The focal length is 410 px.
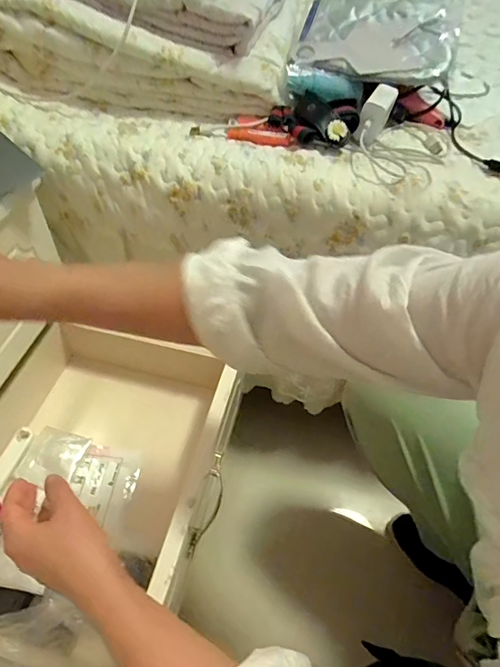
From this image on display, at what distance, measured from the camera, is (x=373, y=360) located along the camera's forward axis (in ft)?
0.96

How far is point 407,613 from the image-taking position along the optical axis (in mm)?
587

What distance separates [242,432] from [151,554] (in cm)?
30.8

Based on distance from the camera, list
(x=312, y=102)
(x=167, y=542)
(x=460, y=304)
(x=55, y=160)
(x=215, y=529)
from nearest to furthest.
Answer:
(x=460, y=304)
(x=167, y=542)
(x=55, y=160)
(x=312, y=102)
(x=215, y=529)

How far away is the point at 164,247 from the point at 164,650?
48.0cm

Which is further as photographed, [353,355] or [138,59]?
[138,59]

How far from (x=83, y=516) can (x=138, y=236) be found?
1.298ft

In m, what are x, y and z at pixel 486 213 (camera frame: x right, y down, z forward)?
(0.274, -0.136, 0.514)

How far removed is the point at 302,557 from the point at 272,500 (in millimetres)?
102

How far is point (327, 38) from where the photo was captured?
0.63 meters

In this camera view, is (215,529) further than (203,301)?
Yes

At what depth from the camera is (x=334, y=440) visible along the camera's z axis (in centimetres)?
73.4

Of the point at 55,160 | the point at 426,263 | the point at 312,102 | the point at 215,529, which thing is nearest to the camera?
the point at 426,263

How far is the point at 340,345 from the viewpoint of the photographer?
299 mm

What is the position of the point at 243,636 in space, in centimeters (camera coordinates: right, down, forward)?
(-1.0, 44.9, 55.5)

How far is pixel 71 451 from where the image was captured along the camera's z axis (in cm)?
56.3

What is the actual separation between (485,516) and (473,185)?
0.42 meters

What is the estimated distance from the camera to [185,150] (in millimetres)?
547

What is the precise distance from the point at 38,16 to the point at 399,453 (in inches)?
27.30

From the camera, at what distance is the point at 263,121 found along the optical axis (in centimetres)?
58.5

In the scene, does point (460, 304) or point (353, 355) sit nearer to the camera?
point (460, 304)

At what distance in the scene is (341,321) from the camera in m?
0.29

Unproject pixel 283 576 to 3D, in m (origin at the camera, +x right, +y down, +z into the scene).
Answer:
(0.054, 0.398, 0.625)
